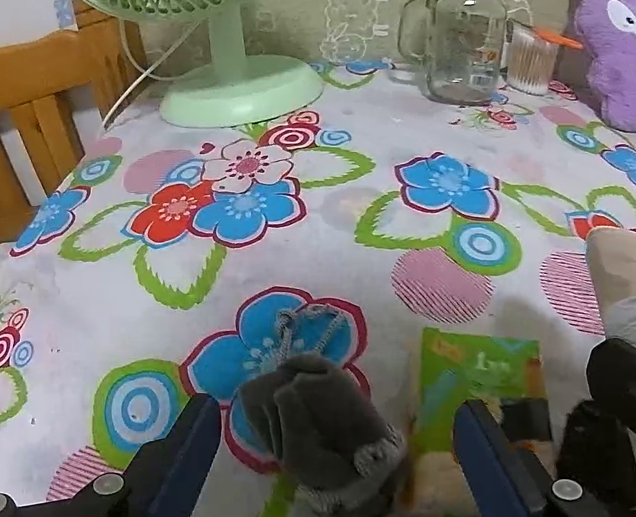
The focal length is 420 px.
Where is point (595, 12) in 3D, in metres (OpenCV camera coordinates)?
(0.320, -0.299, 0.358)

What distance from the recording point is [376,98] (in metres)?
0.40

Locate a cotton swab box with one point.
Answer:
(529, 61)

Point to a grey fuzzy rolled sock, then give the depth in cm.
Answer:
[323,433], 11.2 cm

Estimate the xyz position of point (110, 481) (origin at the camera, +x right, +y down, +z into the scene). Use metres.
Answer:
(-0.044, 0.045, 0.071)

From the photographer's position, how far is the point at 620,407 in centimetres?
8.5

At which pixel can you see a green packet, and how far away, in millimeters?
(474, 374), 147 millimeters

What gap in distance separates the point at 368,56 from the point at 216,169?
30.1 centimetres

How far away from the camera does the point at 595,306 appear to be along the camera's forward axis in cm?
19.9

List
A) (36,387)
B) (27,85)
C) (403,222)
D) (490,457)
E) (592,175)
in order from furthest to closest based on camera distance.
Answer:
(27,85), (592,175), (403,222), (36,387), (490,457)

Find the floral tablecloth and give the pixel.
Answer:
(330, 237)

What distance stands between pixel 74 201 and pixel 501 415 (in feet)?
1.07

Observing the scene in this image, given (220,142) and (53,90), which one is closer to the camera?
(220,142)

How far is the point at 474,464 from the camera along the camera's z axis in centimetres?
9.0

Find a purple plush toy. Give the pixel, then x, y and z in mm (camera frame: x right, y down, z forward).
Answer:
(629,51), at (348, -246, 343)

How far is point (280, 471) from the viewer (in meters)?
0.15

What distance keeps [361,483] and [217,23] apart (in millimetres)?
400

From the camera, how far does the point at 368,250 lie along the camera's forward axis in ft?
0.78

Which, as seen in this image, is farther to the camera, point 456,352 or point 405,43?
point 405,43

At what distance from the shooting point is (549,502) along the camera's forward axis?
0.209ft

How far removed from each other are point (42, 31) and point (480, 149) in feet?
1.90

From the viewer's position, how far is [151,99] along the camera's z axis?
447 millimetres
